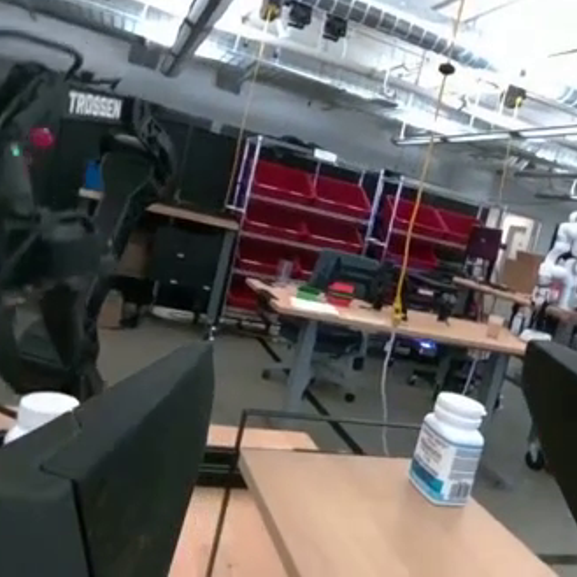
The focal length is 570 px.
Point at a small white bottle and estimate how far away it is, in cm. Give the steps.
Location: (448, 446)
Opposite edges: (434, 501), (464, 397)
Span in pixels = √((464 − 434)² + (501 − 397)²) = 108 px
Actual span ≈ 8.8 cm
Depth = focal length × actual span / span in pixels = 570 × 8.8 / 108 = 46.4 cm
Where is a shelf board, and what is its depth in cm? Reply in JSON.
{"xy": [253, 199], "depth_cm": 435.5}
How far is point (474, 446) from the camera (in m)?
0.463
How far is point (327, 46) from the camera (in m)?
4.651
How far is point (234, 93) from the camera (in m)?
4.830
